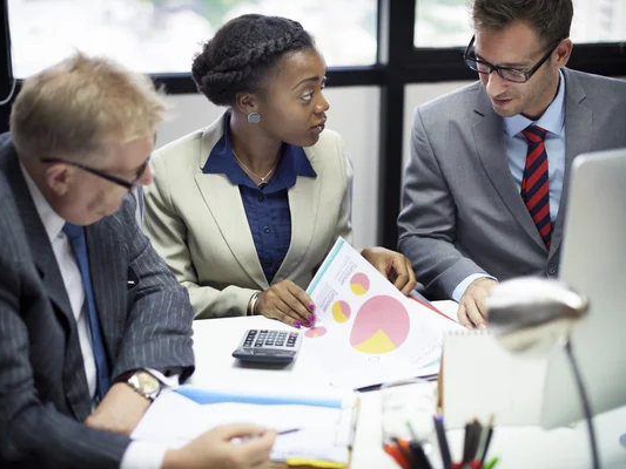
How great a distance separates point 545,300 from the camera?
0.74 m

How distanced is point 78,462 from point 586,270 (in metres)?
0.75

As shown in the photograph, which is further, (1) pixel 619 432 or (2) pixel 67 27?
(2) pixel 67 27

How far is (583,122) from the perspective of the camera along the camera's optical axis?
2.02 metres

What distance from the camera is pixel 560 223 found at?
1959 millimetres

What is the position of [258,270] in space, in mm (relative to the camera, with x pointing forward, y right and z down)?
(1966, -145, 96)

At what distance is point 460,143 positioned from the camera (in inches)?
81.3

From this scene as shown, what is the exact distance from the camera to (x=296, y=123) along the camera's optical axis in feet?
6.46

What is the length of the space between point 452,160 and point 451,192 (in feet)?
0.31

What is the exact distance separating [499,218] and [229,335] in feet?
2.85

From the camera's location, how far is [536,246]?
199cm

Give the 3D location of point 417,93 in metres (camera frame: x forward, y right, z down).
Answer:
(3.30, 0.47, -0.64)

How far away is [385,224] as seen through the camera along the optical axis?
342cm

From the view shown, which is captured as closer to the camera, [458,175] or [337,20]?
[458,175]

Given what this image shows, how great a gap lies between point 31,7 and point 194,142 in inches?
53.7

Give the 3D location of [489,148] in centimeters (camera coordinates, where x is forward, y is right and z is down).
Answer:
(202, 49, -24)

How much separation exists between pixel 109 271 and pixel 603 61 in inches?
110

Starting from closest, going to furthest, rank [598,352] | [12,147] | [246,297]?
[598,352]
[12,147]
[246,297]

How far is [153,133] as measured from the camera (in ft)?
4.11

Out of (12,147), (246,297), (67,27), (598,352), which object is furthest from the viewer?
(67,27)

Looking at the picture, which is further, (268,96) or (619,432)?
(268,96)

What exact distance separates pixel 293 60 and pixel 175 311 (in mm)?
800

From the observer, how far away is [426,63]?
3273 mm
